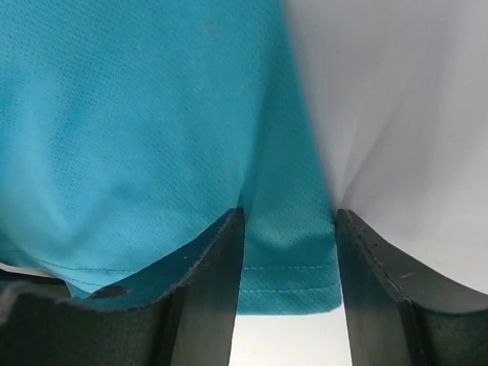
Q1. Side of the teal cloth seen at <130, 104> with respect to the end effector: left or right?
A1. Left

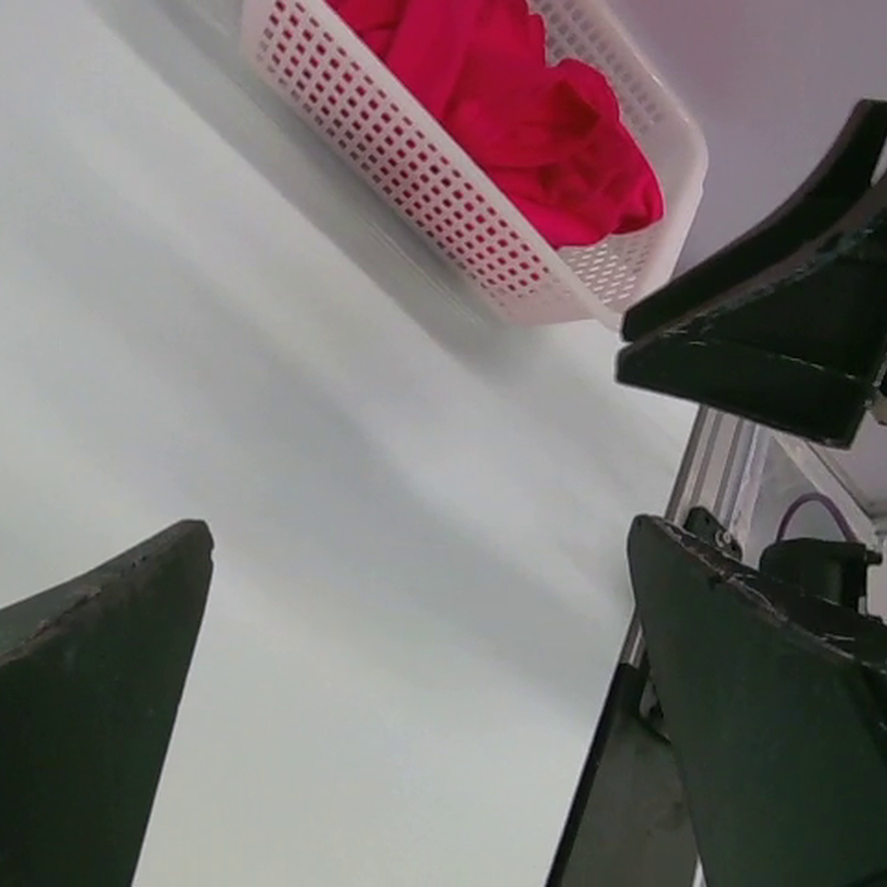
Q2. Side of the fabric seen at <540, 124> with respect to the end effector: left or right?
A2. Right

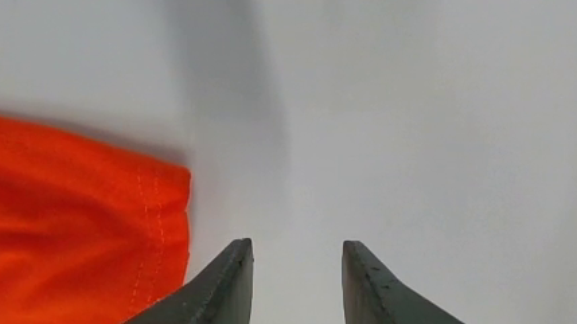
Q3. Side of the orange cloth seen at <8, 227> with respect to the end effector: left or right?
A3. Left

